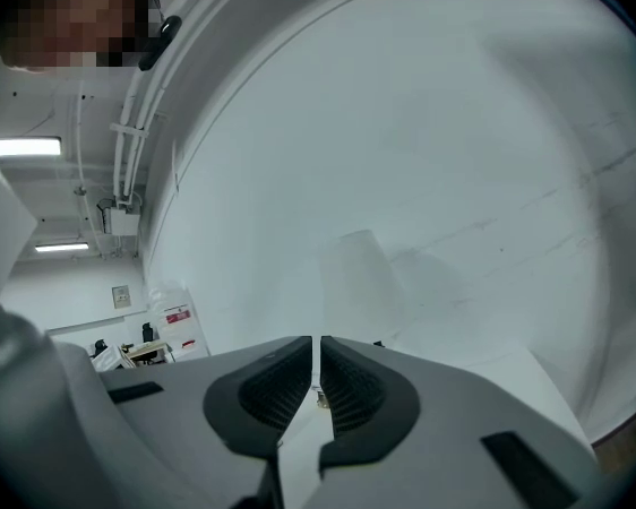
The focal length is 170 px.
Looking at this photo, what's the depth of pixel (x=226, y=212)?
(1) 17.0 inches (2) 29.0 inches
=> 2
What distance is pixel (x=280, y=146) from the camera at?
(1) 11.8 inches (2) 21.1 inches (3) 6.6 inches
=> 2
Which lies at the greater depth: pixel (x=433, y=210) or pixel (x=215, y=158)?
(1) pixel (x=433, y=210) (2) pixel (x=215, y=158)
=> 2
